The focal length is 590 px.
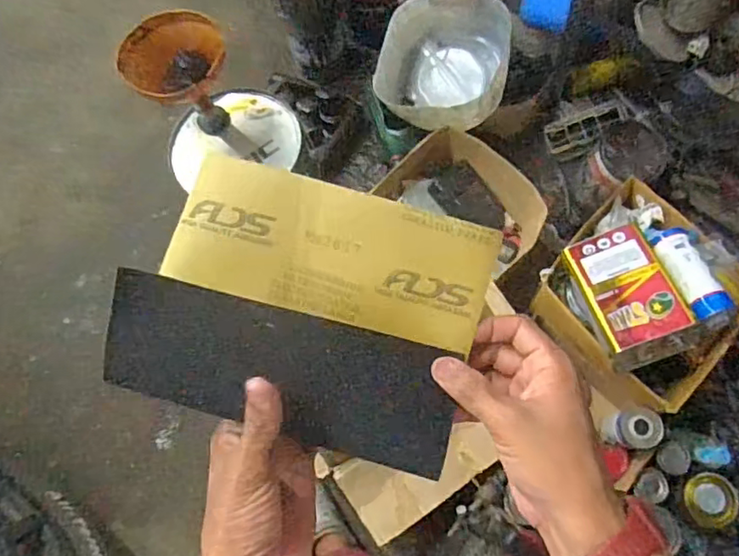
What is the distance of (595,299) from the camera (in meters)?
1.096

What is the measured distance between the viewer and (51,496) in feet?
4.197

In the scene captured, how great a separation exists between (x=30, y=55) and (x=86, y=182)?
393 millimetres

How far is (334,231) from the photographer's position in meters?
0.427

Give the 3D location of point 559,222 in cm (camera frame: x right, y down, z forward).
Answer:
(50.3, -14.7, 152.0)

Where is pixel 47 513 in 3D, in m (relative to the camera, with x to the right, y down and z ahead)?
(-0.638, 0.469, 1.237)

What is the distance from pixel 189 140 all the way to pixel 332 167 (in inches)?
16.72

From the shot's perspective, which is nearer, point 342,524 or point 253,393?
point 253,393

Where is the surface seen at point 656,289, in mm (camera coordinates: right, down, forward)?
(527, 21, 1046)

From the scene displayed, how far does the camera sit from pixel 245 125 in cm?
128.9

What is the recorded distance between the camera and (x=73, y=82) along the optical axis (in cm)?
178.6

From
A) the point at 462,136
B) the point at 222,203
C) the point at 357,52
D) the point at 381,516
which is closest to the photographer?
the point at 222,203

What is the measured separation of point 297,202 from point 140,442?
1.066 metres

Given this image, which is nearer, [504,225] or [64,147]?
[504,225]

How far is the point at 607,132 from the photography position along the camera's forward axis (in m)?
1.370

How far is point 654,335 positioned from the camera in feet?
3.387

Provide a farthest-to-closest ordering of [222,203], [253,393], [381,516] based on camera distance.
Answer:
[381,516] → [222,203] → [253,393]

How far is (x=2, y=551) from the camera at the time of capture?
1.084 m

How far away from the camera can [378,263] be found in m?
0.419

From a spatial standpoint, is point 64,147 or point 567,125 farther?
point 64,147

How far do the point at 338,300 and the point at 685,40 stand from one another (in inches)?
45.56

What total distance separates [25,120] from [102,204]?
30.0cm

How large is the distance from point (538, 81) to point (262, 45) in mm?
772
